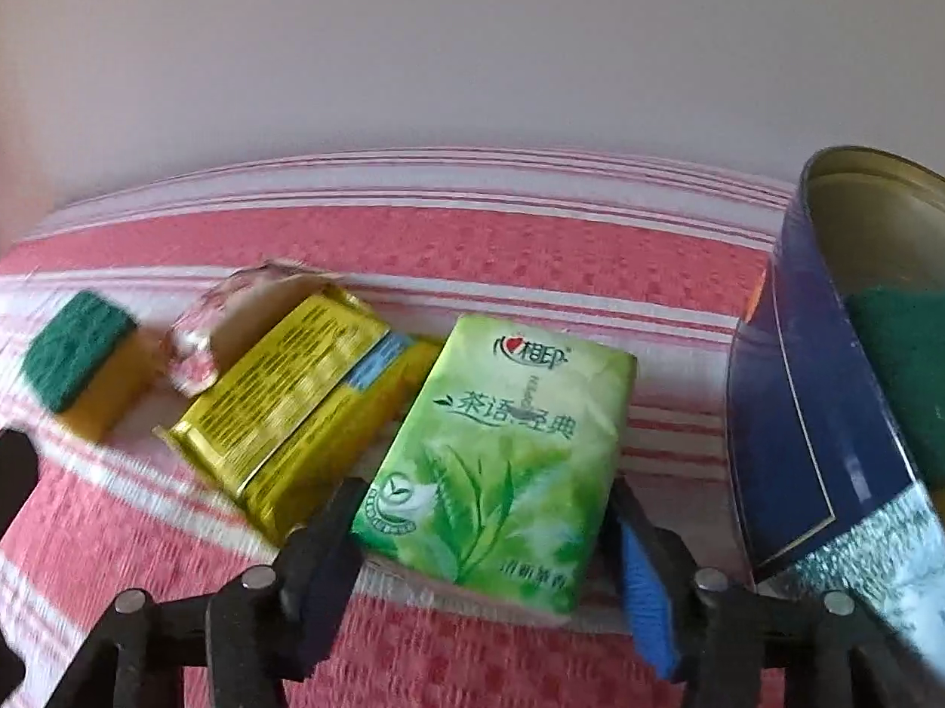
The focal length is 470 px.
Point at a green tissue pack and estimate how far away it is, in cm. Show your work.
Location: (498, 450)
Edges: (403, 422), (608, 492)
Span in the image = sqrt((608 - 403)**2 + (492 - 422)**2) = 217 px
Actual span ~ 5.2 cm
Distance = focal length * actual span / span in the image = 470 * 5.2 / 217 = 11.3 cm
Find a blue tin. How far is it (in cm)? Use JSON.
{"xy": [800, 421], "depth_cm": 9.6}
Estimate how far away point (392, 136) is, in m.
0.298
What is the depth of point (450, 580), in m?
0.089
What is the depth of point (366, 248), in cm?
22.5
